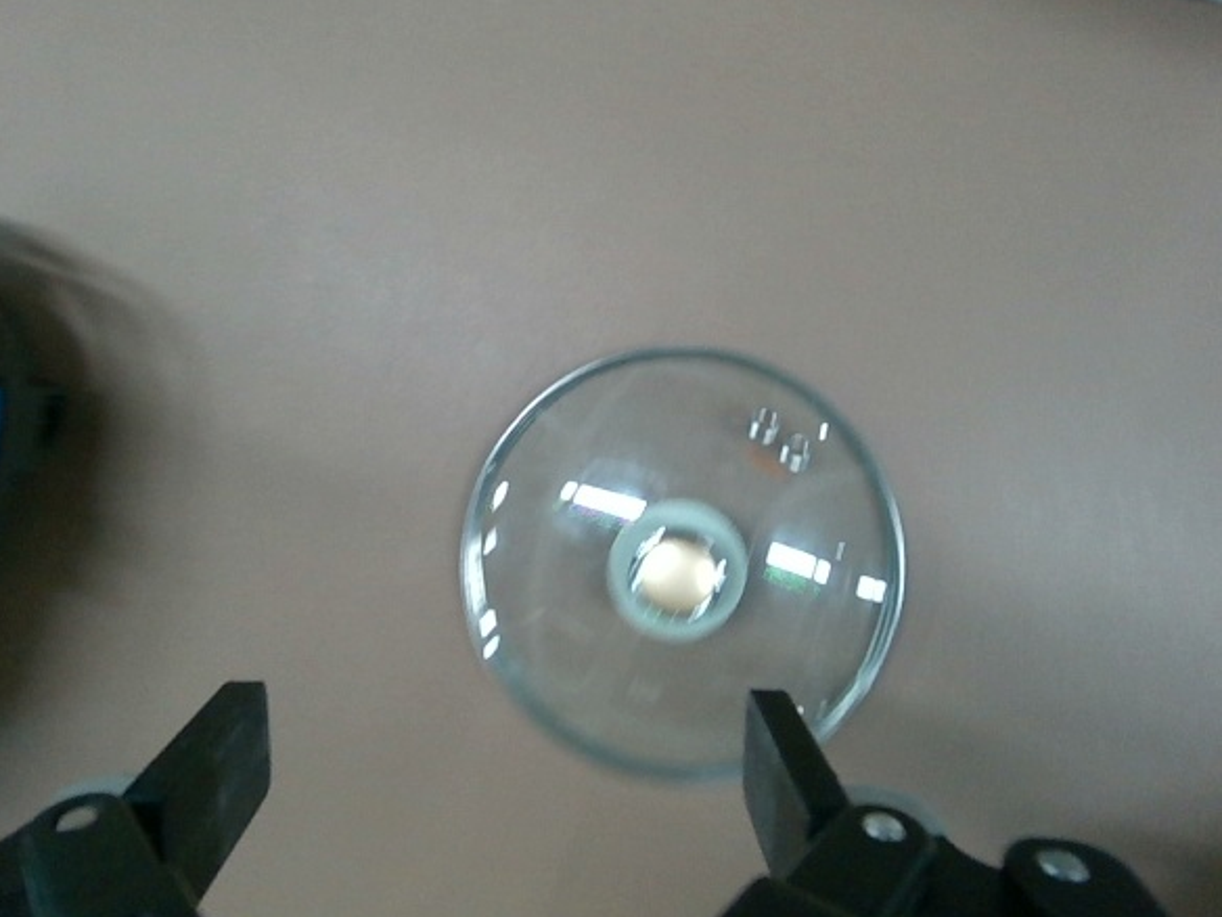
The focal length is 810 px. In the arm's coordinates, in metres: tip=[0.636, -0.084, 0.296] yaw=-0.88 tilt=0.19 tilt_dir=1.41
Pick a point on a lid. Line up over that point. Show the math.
Lid: at (685, 543)
Going straight down, the gripper lands at: (609, 565)
Offset right in the picture ≈ 0.042 m
Offset up in the picture ≈ 0.015 m
Picture right, in the arm's axes = (cos(yaw), sin(yaw)) = (cos(-0.88), sin(-0.88)) = (0.637, -0.771)
Picture up, in the arm's axes = (-sin(yaw), cos(yaw)) = (0.771, 0.637)
Move = offset right × picture right + offset up × picture up = 0.042 × (0.637, -0.771) + 0.015 × (0.771, 0.637) = (0.038, -0.023) m
New position = tip + move = (0.636, -0.084) + (0.038, -0.023) = (0.674, -0.107) m
Length of the move = √(0.038² + (-0.023)²) = 0.044 m
Lined up before moving (within 0.02 m)? 0.044 ≥ 0.02, so no
